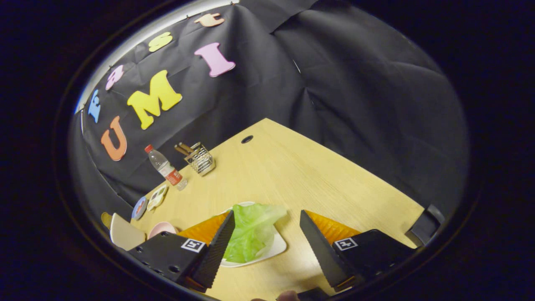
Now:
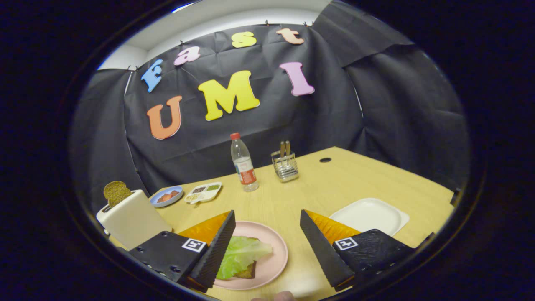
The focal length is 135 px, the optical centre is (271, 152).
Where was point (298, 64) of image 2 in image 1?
[215, 44]
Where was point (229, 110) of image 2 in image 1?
[157, 113]
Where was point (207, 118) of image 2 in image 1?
[143, 127]
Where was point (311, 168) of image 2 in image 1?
[229, 154]
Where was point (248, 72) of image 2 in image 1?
[164, 71]
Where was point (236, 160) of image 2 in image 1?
[157, 168]
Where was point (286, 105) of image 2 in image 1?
[207, 89]
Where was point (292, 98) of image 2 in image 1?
[212, 80]
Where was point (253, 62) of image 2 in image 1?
[169, 59]
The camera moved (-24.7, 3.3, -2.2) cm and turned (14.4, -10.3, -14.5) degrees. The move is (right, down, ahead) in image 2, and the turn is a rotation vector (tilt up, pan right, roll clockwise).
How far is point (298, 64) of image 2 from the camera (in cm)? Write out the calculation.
In image 1: (215, 44)
Lens distortion: too large to triangulate
Estimated depth ≈ 73.2 cm
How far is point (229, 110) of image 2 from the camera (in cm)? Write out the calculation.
In image 1: (157, 113)
Lens distortion: too large to triangulate
Estimated depth ≈ 76.1 cm
